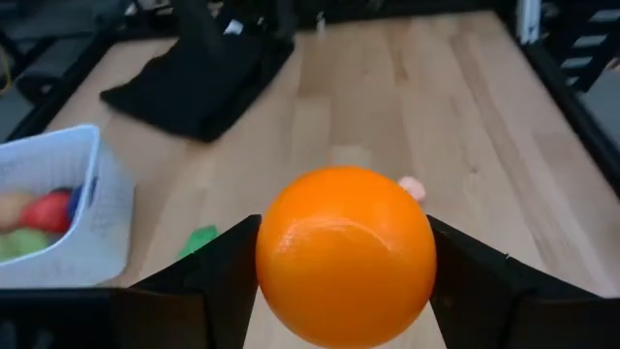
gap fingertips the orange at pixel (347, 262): 4 centimeters
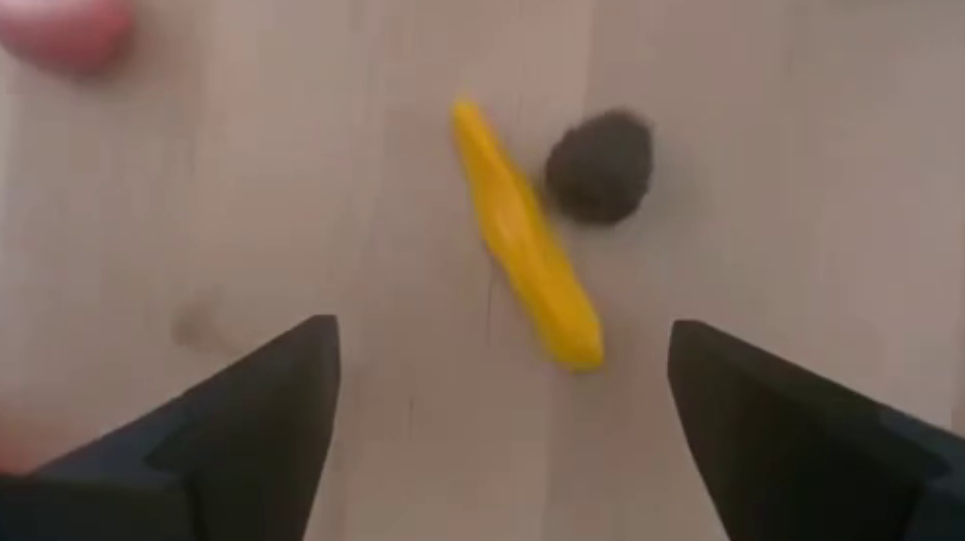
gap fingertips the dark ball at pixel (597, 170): 5 centimeters
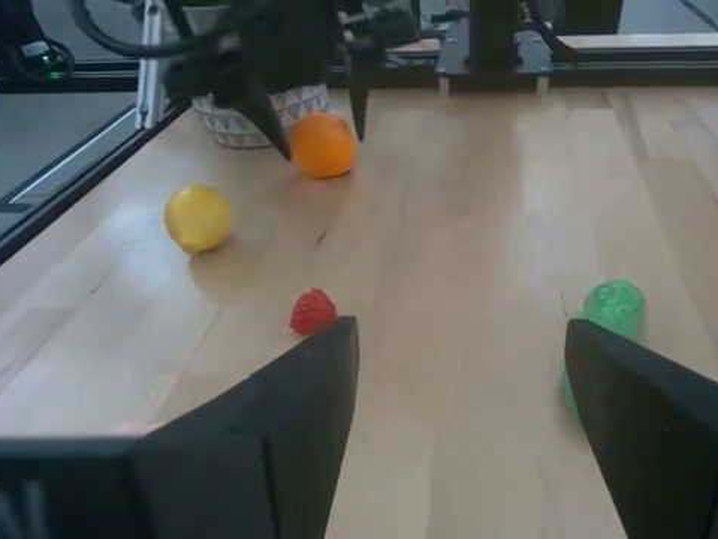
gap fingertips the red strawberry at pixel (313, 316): 18 centimeters
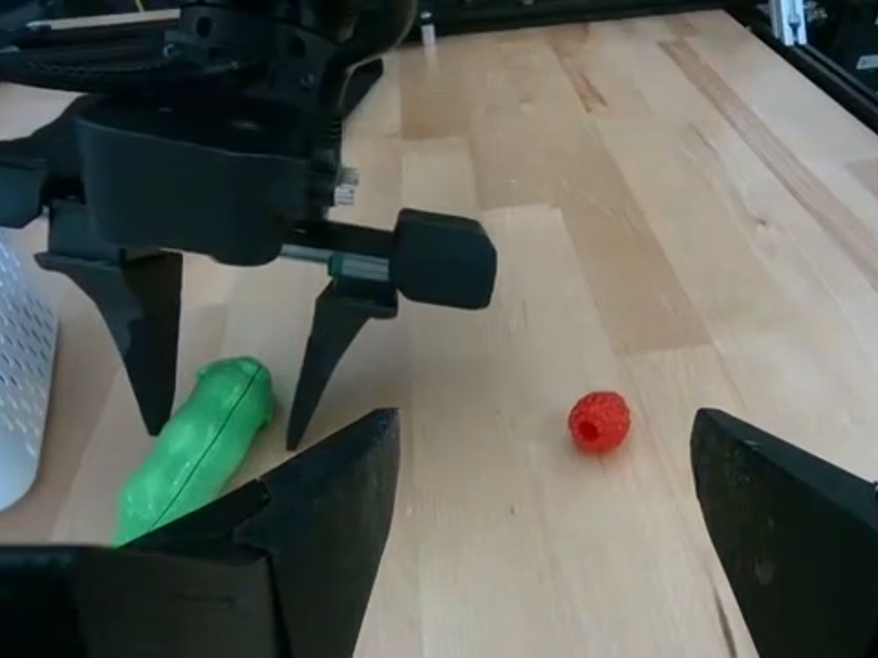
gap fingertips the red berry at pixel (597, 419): 12 centimeters
